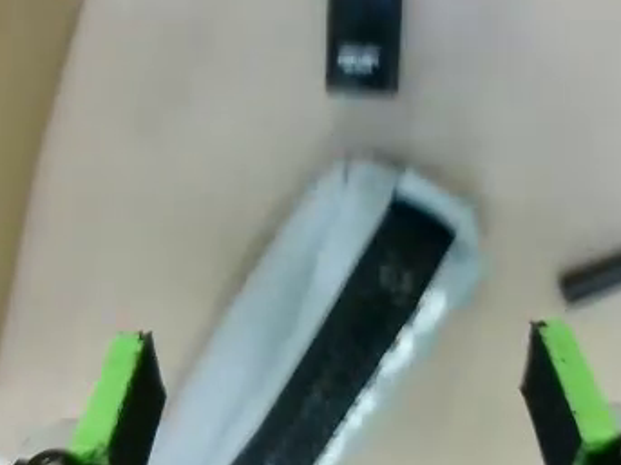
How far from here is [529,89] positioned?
0.28 m

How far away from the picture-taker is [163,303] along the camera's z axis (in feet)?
1.09

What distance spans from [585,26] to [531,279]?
0.12m

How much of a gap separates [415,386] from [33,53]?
9.63 inches

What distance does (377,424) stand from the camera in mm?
333

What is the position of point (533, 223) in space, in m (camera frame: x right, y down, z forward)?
(0.105, -0.003, 0.300)

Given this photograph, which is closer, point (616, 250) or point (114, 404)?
point (114, 404)

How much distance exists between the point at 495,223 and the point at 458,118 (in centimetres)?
5.2

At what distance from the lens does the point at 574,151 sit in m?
0.29

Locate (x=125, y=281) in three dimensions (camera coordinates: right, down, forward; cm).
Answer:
(-9.5, 2.6, 33.1)

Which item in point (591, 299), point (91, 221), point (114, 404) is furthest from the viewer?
point (91, 221)

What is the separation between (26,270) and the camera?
338mm

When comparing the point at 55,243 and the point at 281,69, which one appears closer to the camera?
the point at 281,69

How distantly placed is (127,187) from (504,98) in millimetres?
186

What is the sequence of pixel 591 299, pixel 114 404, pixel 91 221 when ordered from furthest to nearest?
1. pixel 91 221
2. pixel 591 299
3. pixel 114 404

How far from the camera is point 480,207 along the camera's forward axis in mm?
301

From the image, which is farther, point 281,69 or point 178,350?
point 178,350

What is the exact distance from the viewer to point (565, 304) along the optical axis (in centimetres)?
30.7

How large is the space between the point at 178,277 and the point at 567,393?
0.783 feet

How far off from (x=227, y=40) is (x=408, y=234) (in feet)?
0.43

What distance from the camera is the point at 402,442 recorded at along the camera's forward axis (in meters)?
0.34

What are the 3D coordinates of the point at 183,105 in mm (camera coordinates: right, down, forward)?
(-61, -60, 306)

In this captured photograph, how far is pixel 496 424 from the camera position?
0.33 m
